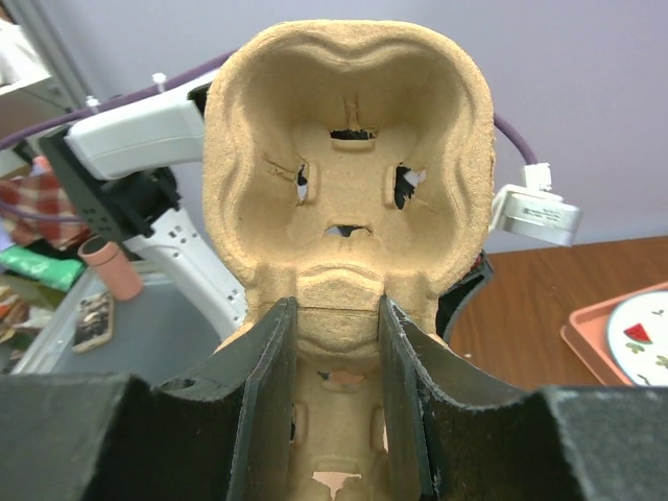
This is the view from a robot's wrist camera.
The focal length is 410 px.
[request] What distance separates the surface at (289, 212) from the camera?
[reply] 18cm, roughly.
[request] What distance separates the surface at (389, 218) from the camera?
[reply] 18cm, roughly.
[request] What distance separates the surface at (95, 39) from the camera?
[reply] 59cm, roughly.
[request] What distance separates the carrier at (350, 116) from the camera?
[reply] 17cm, roughly.
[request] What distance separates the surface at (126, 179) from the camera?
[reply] 42cm, roughly.
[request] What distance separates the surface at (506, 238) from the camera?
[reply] 79cm, roughly.
